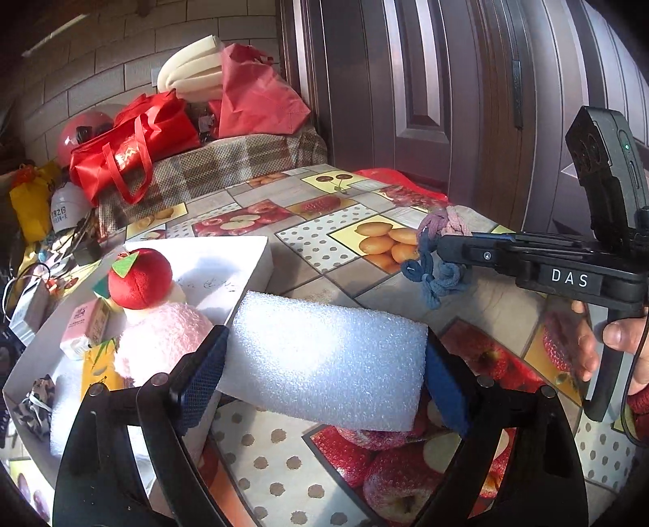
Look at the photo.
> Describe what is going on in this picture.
A gripper's dark jaws are around a white foam piece above a patterned table, next to a white tray of small items such as a red fruit-shaped object and a pink fluffy ball. A hand on the right holds another black gripper device. Red bags and other belongings are piled in the background near a dark panelled door.
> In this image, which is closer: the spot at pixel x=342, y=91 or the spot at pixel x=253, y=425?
spot at pixel x=253, y=425
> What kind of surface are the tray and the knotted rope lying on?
They are on a table covered with a cloth printed with fruit pictures, tile-like squares and dots.
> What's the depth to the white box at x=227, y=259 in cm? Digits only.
27.7
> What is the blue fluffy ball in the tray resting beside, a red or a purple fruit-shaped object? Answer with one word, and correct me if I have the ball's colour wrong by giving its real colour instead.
Pink
